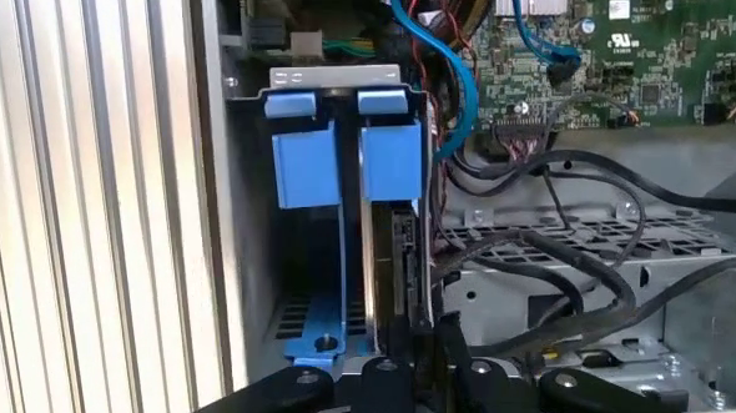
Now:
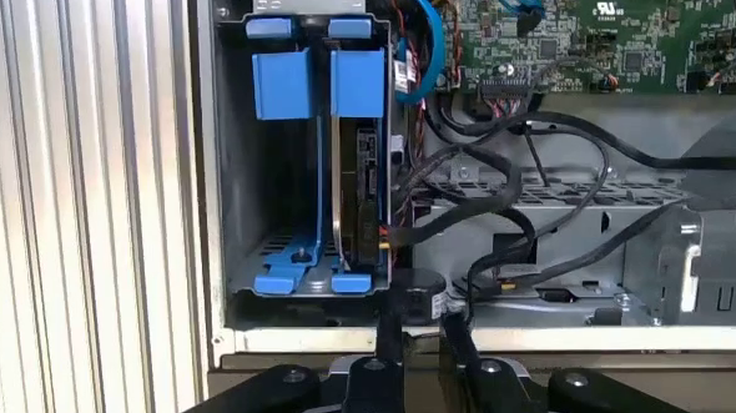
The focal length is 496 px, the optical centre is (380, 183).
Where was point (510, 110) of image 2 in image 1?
[527, 151]
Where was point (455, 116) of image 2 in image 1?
[469, 159]
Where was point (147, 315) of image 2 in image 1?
[142, 386]
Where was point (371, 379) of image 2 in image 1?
on the gripper
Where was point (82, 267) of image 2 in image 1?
[66, 340]
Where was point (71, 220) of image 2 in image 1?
[51, 289]
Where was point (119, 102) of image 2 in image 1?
[99, 158]
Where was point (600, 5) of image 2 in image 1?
[615, 37]
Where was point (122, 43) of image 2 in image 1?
[100, 92]
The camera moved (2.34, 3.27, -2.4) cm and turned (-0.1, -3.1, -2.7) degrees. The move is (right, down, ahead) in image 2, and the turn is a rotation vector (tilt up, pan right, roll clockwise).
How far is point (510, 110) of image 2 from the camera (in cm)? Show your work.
In image 1: (527, 151)
Lens distortion: small
Without the rotation = (527, 151) rotated by (0.1, 3.1, 2.7) degrees = (558, 157)
Disparity in x = 558 − 510 = 48 px
Pixels from centre = 558 − 380 = 178 px
Depth = (focal length × move right − pixels from centre × move ahead) / disparity = (496 × 2.34 − 178 × (-2.4)) / 48 = (1160.64 − (-427.2)) / 48 = 1587.84 / 48 = 33.1 cm
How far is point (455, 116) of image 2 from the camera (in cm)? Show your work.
In image 1: (469, 159)
Lens distortion: small
Without the rotation = (469, 159) rotated by (0.1, 3.1, 2.7) degrees = (498, 163)
Disparity in y = 163 − 116 = 47 px
Pixels from centre = 163 − 183 = -20 px
Depth = (focal length × move down − pixels from centre × move ahead) / disparity = (496 × 3.27 − (-20) × (-2.4)) / 47 = (1621.92 − 48) / 47 = 1573.92 / 47 = 33.5 cm
